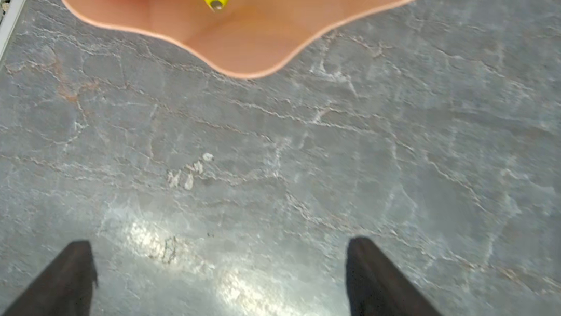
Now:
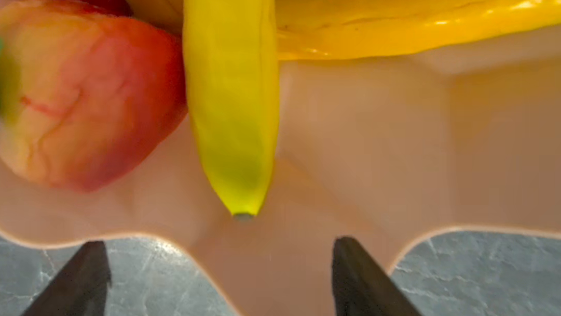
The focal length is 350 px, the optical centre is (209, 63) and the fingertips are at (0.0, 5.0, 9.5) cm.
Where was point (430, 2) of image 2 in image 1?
out of view
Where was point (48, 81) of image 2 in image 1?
out of view
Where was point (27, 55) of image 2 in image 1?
out of view
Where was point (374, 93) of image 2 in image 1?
out of view
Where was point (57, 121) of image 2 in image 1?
out of view
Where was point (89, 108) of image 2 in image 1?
out of view
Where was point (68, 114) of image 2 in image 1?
out of view
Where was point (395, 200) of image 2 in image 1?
[313, 16]
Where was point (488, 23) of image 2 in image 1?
out of view
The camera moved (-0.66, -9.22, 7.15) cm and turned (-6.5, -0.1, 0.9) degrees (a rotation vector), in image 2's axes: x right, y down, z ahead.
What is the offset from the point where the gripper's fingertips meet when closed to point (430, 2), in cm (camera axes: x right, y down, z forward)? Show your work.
Same point in image 1: out of view, so can't triangulate
Estimated depth ≈ 10.6 cm
Right of the camera = (x − centre x) × depth / focal length = (430 − 209) × 10.6 / 350 = 6.7 cm
Down from the camera = (y − centre y) × depth / focal length = (2 − 63) × 10.6 / 350 = -1.8 cm
Offset = (right, down, depth) − fingertips = (6.7, -1.8, 10.6) − (0.0, 5.0, 9.5) = (6.7, -6.8, 1.1) cm
Between the fingers? no
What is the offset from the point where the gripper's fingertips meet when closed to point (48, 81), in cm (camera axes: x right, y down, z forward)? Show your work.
Same point in image 1: out of view, so can't triangulate
Estimated depth ≈ 7.8 cm
Right of the camera = (x − centre x) × depth / focal length = (48 − 209) × 7.8 / 350 = -3.6 cm
Down from the camera = (y − centre y) × depth / focal length = (81 − 63) × 7.8 / 350 = 0.4 cm
Offset = (right, down, depth) − fingertips = (-3.6, 0.4, 7.8) − (0.0, 5.0, 9.5) = (-3.6, -4.6, -1.7) cm
Between the fingers? no
